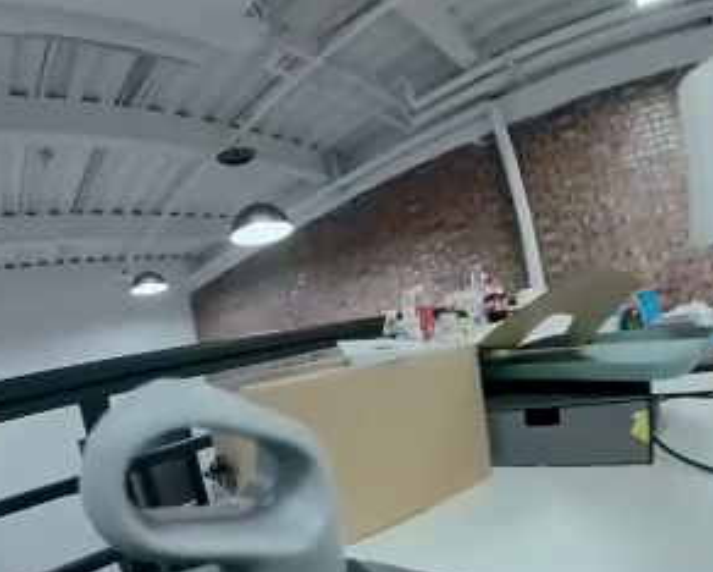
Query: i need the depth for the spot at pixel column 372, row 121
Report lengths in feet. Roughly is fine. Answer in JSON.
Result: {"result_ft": 12}
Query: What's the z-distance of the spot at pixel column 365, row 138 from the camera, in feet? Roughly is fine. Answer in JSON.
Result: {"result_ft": 13}
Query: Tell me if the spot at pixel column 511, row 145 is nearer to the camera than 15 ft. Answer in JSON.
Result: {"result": true}
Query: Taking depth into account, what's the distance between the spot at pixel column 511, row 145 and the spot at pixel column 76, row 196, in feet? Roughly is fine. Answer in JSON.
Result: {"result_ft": 14}
